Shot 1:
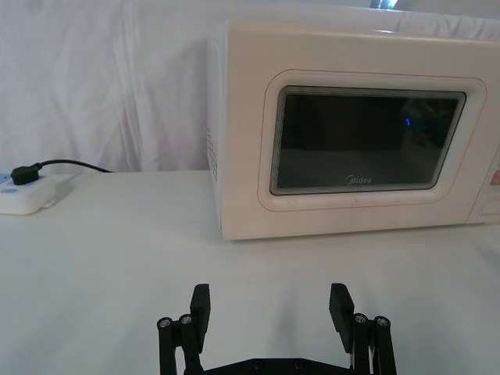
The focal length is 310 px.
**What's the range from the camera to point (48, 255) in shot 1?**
353 mm

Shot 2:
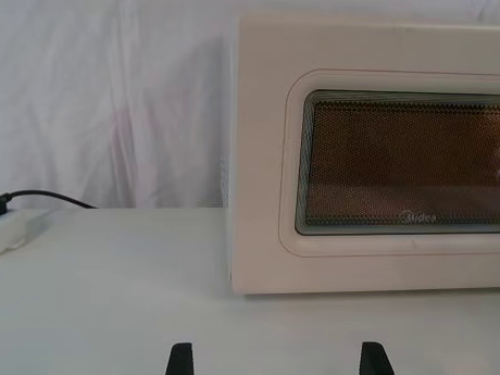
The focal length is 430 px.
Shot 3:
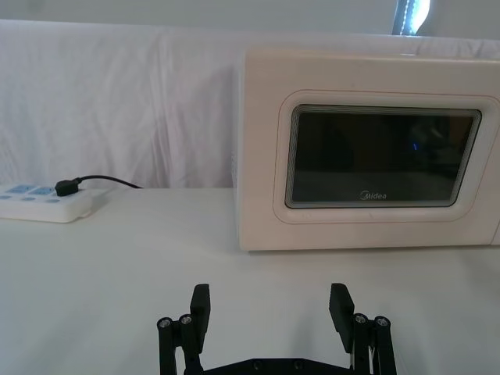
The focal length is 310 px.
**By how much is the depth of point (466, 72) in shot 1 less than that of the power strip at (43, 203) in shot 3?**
132 mm

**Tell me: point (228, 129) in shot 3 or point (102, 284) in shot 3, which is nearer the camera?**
Point (102, 284) in shot 3

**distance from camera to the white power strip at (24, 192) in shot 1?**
421 mm

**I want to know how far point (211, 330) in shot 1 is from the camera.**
273 mm

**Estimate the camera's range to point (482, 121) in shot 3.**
360 mm

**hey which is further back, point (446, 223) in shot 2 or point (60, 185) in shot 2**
Point (60, 185) in shot 2

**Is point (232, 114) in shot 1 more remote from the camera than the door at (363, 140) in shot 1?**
No

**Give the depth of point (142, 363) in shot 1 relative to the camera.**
242 mm

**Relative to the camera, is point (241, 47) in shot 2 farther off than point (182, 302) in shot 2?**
No

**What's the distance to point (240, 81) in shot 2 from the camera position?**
318 mm

